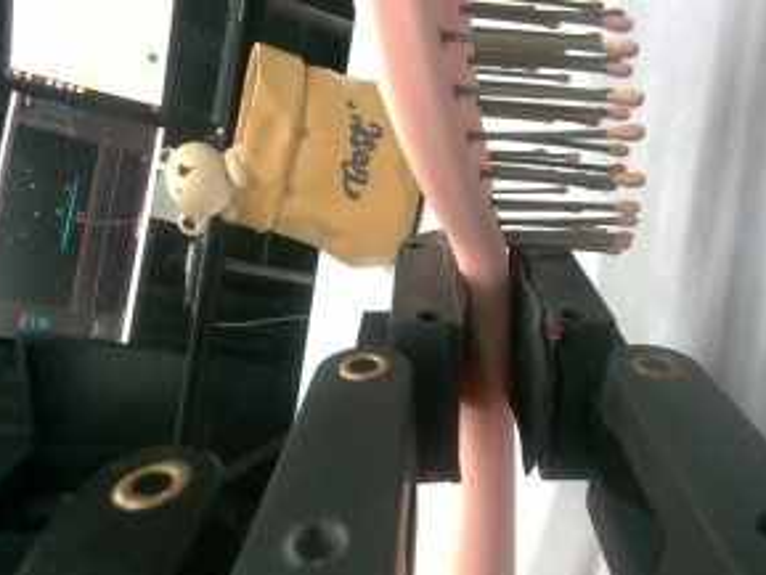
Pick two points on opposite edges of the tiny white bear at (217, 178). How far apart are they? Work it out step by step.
Real span ≈ 2.9 cm
Edge pixels: (171, 195), (246, 169)
Span in the image = √((246 − 171)² + (195 − 169)²) = 79 px
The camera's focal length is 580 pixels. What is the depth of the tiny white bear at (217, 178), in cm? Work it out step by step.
Distance from the camera = focal length × real span / span in the image = 580 × 2.9 / 79 = 21.3 cm
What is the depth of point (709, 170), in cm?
11.5
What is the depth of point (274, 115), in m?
0.222
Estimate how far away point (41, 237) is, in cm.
142.9
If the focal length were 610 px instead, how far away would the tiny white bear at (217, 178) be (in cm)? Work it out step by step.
Distance from the camera = focal length × real span / span in the image = 610 × 2.9 / 79 = 22.4 cm
